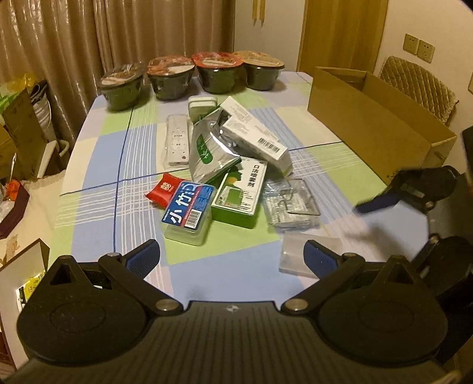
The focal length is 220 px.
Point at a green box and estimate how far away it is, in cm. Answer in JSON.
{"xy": [235, 204], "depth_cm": 28.1}
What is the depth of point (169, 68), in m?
0.504
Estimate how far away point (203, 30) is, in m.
1.202
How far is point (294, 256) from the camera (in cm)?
25.7
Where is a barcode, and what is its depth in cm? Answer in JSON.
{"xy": [192, 219], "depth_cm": 26.4}
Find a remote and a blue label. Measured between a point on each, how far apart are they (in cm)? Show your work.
Remote: pixel (178, 123), depth ≈ 43.4 cm
Blue label: pixel (191, 199), depth ≈ 28.5 cm
Difference across the image ≈ 16.0 cm
Depth difference = 43.4 - 28.5 = 14.9 cm
Straight-line distance = √(difference across the image² + depth difference²) = √(16.0² + 14.9²) = 21.9 cm
